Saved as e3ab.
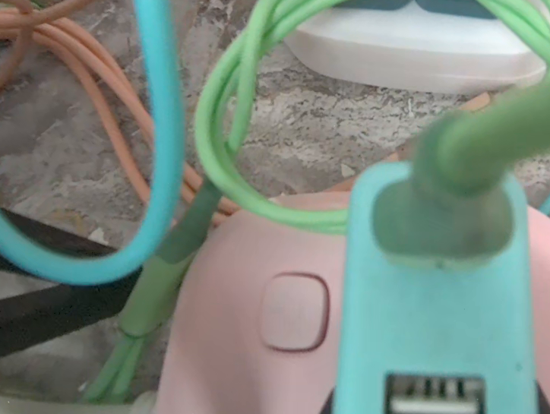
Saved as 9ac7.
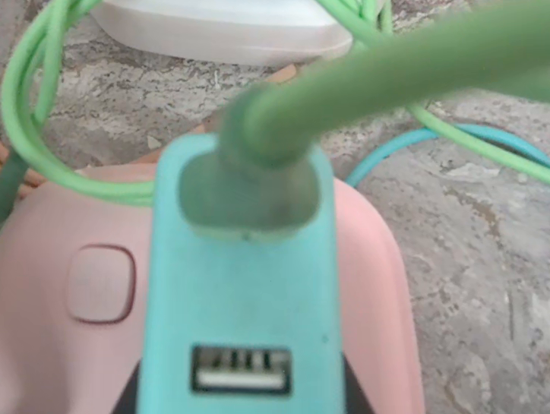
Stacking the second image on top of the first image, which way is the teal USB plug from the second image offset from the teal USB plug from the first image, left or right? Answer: left
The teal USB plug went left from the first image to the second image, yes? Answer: yes
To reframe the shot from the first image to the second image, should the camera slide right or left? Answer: right
